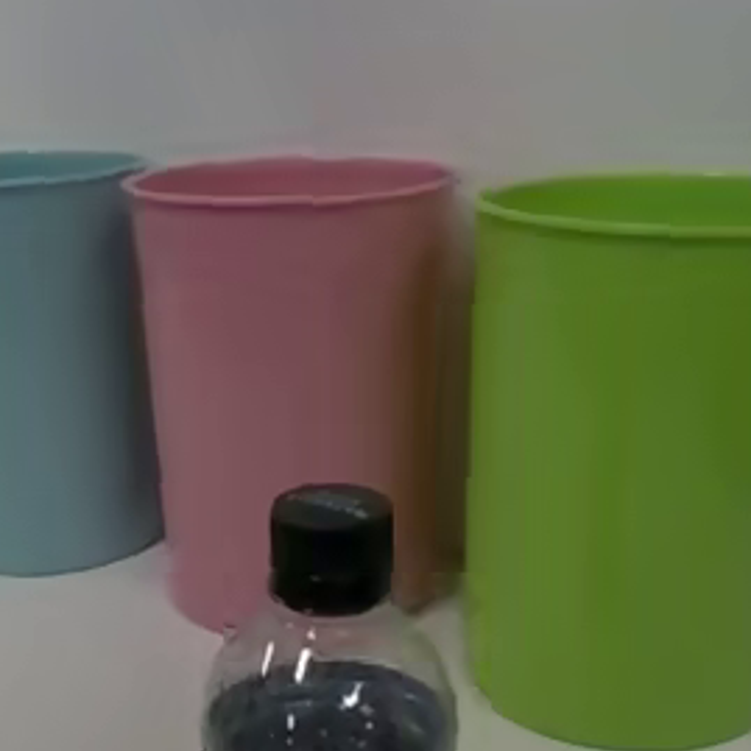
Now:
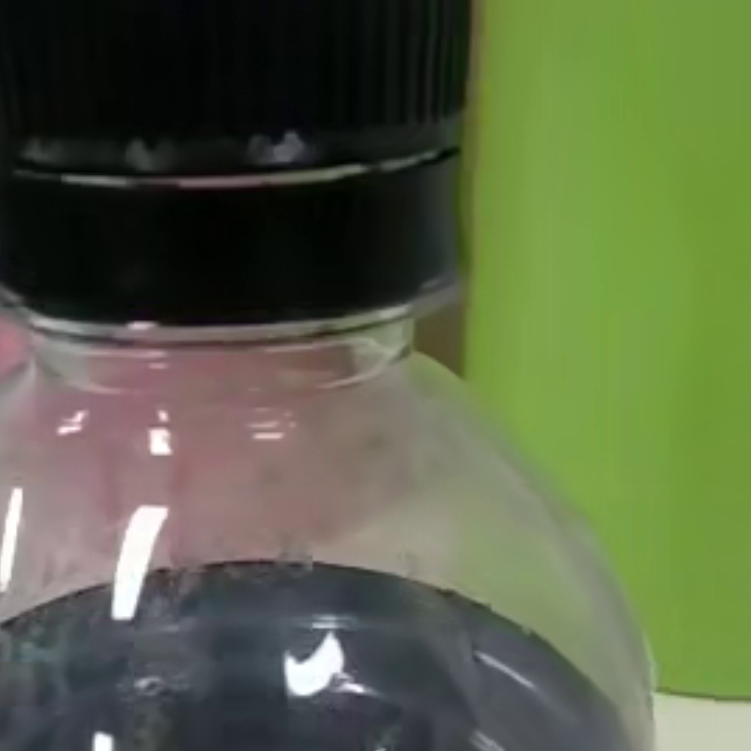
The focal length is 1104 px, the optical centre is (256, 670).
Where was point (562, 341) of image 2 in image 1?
[516, 536]
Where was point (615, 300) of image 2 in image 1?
[543, 517]
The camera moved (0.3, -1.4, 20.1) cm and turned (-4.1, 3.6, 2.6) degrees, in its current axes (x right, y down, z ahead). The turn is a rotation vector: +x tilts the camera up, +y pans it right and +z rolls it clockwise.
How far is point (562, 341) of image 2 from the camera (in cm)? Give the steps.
Same point in image 1: (516, 536)
Lens distortion: small
With the camera's turn undone = (516, 536) rotated by (4.1, -3.6, -2.6) degrees = (438, 447)
Shift in x = 438 - 562 = -124 px
Pixels from centre = 438 - 256 = 182 px
Depth = (focal length · move right - pixels from centre · move ahead) / shift = (1104 · 0.3 - 182 · 20.1) / (-124) = (331.2 - 3658.2) / (-124) = -3327 / (-124) = 26.8 cm
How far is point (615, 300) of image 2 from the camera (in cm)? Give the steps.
Same point in image 1: (543, 517)
Lens distortion: small
With the camera's turn undone = (543, 517) rotated by (4.1, -3.6, -2.6) degrees = (464, 427)
Shift in x = 464 - 615 = -151 px
Pixels from centre = 464 - 256 = 208 px
Depth = (focal length · move right - pixels from centre · move ahead) / shift = (1104 · 0.3 - 208 · 20.1) / (-151) = (331.2 - 4180.8) / (-151) = -3849.6 / (-151) = 25.5 cm
